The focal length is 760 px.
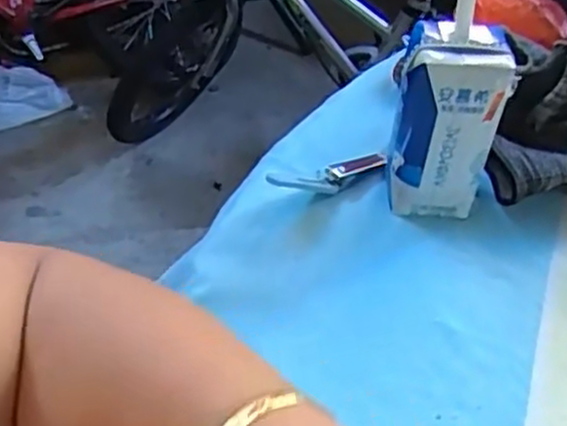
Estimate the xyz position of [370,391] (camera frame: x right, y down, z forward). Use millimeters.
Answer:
(39, 80, 344)

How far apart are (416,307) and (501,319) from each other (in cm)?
4.2

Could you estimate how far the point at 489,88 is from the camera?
1.192ft

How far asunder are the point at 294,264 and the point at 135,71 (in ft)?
4.485

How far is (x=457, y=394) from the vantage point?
347 millimetres

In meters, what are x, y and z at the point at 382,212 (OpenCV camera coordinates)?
(0.056, 0.000, 0.428)

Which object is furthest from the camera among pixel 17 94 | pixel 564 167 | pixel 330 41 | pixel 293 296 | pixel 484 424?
pixel 17 94

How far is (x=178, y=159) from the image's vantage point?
6.145 ft

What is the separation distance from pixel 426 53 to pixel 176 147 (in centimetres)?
153.7

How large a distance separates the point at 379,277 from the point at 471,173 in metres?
0.075

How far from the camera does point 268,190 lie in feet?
1.398

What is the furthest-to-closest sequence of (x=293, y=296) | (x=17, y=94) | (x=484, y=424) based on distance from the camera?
(x=17, y=94) > (x=293, y=296) > (x=484, y=424)

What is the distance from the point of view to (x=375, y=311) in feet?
1.239

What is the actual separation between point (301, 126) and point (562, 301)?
0.190 metres

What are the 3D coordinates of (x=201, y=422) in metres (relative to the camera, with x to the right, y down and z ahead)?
(-0.026, 0.066, 0.242)

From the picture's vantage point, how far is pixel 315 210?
424 mm

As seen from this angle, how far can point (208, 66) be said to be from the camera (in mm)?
1711

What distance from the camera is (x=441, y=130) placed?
379mm

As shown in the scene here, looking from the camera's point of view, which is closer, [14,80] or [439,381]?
[439,381]

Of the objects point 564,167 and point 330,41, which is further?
point 330,41

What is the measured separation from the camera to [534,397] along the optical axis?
34.4cm

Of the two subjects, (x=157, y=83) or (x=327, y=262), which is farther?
(x=157, y=83)
